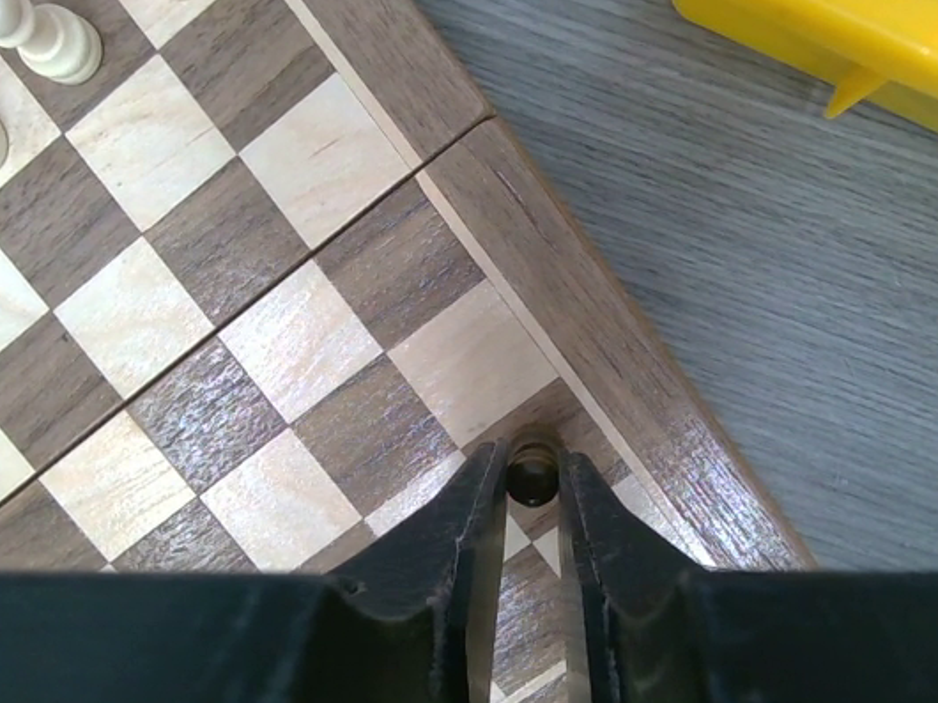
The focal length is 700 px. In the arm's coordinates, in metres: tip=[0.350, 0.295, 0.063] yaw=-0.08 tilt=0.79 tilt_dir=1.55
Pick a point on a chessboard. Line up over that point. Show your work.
Chessboard: at (282, 275)
Going straight down, the gripper lands at: (529, 468)
Gap right in the image ≈ -0.061 m
Gap up in the image ≈ 0.042 m
Image right, in the arm's axes = (cos(yaw), sin(yaw)) = (cos(-0.08), sin(-0.08)) = (0.997, -0.080)
Image up, in the arm's axes = (-sin(yaw), cos(yaw)) = (0.080, 0.997)
Move = gap right · image right + gap up · image up = -0.061 · (0.997, -0.080) + 0.042 · (0.080, 0.997) = (-0.057, 0.047) m
Goal = tip + move = (0.350, 0.295) + (-0.057, 0.047) = (0.293, 0.342) m
Distance to move = √((-0.057)² + 0.047²) = 0.074 m
Already lined up (within 0.02 m)? 0.074 ≥ 0.02, so no
